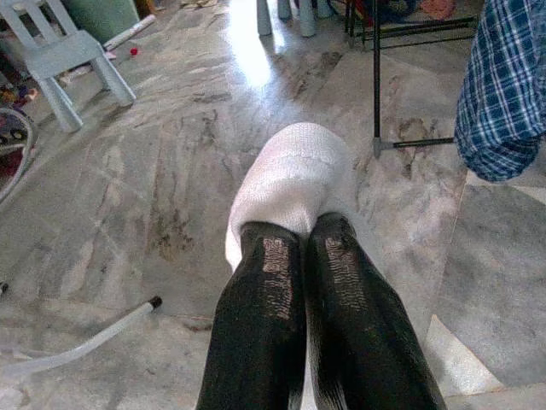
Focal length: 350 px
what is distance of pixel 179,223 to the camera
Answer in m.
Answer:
Close to 0.991 m.
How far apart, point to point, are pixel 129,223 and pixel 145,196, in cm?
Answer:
It's about 10.4 cm.
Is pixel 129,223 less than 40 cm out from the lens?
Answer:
no
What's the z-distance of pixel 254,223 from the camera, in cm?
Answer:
I'd say 8.1 cm.
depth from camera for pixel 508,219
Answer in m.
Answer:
0.836 m.
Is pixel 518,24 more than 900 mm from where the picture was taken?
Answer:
no
